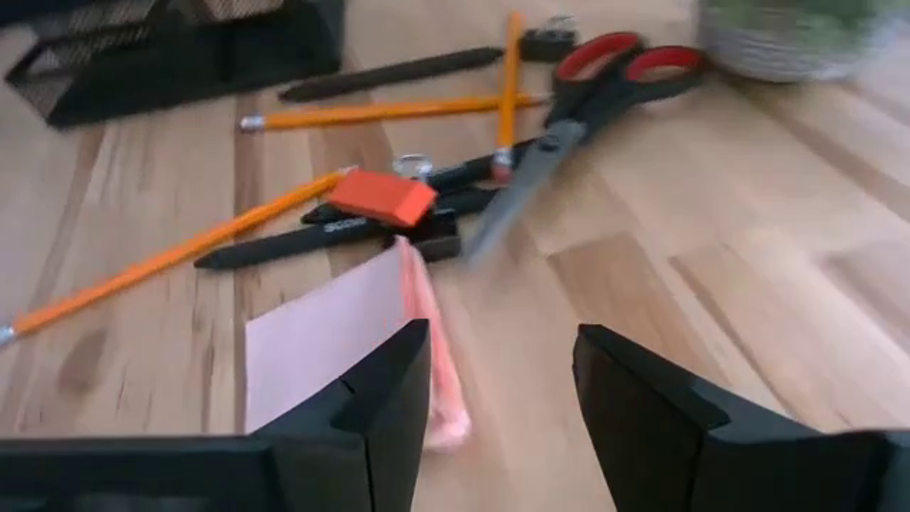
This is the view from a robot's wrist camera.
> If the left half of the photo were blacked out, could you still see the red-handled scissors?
Yes.
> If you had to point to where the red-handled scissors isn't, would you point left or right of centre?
Left.
